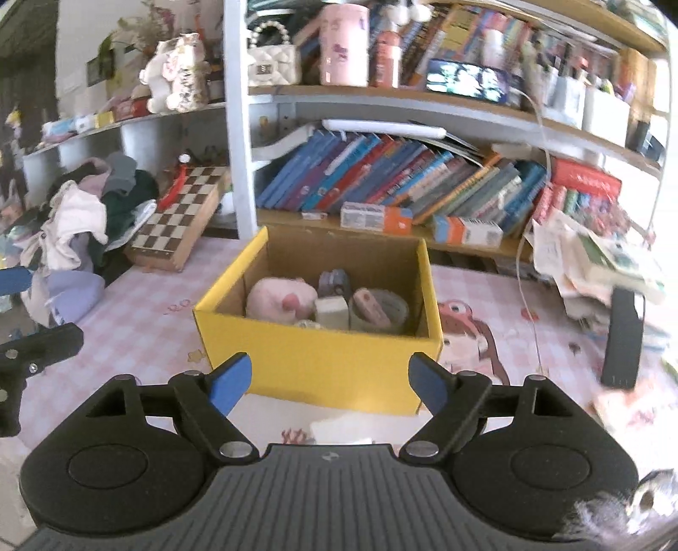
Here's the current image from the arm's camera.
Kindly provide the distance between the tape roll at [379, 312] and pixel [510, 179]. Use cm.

Approx. 42.9 cm.

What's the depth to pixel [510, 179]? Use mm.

Approx. 560 mm.

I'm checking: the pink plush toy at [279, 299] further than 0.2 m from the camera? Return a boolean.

True

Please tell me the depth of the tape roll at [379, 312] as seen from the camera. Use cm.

Approx. 41.7 cm.

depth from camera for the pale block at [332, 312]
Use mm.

Approx. 399 mm.

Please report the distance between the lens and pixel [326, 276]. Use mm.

Approx. 461 mm.

